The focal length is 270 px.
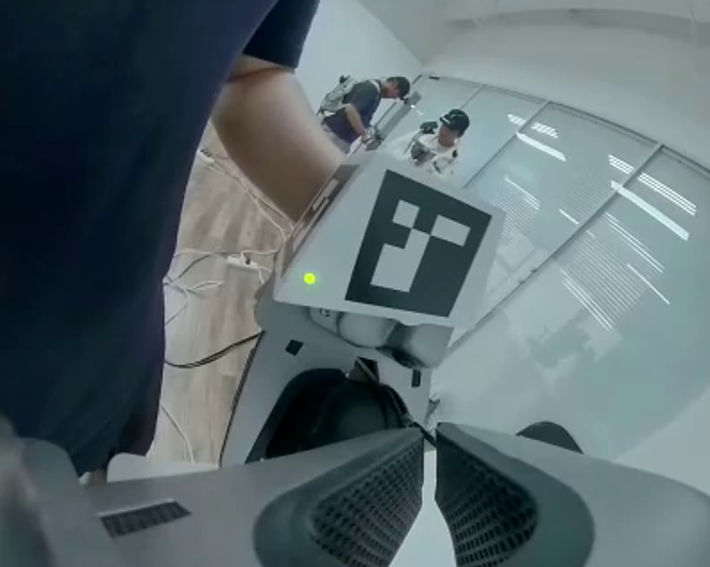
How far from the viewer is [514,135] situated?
1.922 meters

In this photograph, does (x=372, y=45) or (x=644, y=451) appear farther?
(x=372, y=45)

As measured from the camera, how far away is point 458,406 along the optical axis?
156.6 centimetres

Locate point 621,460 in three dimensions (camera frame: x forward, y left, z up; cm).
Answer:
(69.9, -115.5, -83.7)

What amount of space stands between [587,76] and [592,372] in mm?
2427

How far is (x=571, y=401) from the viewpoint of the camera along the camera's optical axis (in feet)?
3.321

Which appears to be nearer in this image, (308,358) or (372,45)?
(308,358)

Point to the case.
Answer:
(321, 415)

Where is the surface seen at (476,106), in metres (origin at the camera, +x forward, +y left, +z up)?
(2.471, -1.226, 1.991)

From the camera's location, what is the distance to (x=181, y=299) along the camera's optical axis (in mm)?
1385

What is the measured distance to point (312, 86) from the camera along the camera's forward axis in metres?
3.566

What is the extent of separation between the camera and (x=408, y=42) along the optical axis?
11.291 ft

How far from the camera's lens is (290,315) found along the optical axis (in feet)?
0.459

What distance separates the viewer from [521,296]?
1466 mm

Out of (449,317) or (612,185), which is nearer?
(449,317)

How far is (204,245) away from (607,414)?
2.439 m

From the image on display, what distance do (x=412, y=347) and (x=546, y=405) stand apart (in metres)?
1.513

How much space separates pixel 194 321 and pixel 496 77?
11.630 ft
